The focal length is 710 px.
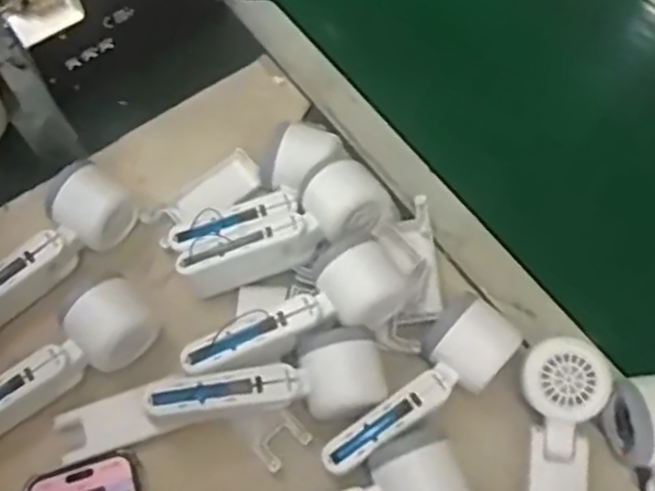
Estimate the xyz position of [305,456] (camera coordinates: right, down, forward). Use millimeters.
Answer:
(-16, 152, 510)

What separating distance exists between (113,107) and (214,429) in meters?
0.330

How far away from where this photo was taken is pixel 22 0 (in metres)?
0.587

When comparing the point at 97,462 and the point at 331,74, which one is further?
the point at 331,74

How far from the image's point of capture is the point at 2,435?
51.2cm

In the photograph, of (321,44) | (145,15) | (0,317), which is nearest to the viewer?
(0,317)

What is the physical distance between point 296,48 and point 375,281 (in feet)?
0.929

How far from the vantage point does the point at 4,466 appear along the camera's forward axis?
0.511 meters

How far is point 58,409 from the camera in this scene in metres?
0.528

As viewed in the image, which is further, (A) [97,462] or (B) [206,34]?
(B) [206,34]

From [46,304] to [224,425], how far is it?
182 mm

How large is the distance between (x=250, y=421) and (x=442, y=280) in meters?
0.185

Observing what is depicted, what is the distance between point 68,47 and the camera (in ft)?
1.972

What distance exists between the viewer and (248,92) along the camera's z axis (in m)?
0.654

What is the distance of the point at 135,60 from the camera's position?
2.135ft

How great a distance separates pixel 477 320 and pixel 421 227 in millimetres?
104

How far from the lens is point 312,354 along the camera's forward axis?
500 mm

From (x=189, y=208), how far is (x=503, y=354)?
284 millimetres

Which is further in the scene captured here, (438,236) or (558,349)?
(438,236)

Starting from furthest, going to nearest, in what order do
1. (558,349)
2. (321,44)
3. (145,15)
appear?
(321,44) → (145,15) → (558,349)

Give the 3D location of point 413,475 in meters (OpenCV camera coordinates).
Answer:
(0.056, 0.151, 0.468)

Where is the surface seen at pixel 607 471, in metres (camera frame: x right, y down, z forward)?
(0.206, 0.166, 0.527)

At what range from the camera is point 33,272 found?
540 mm
